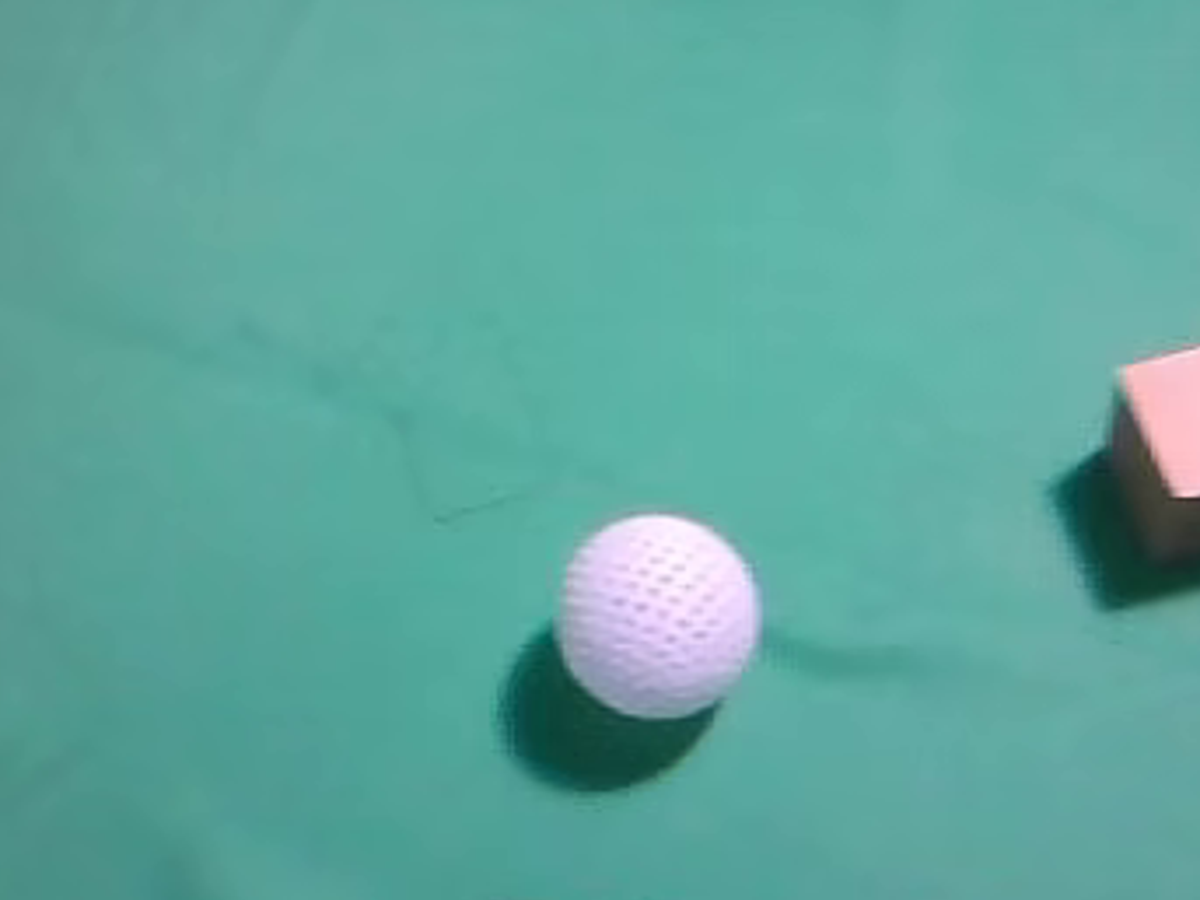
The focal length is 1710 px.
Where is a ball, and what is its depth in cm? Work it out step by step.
Location: (662, 614)
Edge pixels: (640, 718), (680, 515)
Size in pixels = √((680 - 640)² + (718 - 515)²) = 207 px
Physical size ≈ 4.0 cm
Depth = focal length · physical size / size in pixels = 1710 · 4.0 / 207 = 33.0 cm
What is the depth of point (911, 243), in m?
0.407
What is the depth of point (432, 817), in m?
0.357
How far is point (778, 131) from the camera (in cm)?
42.7
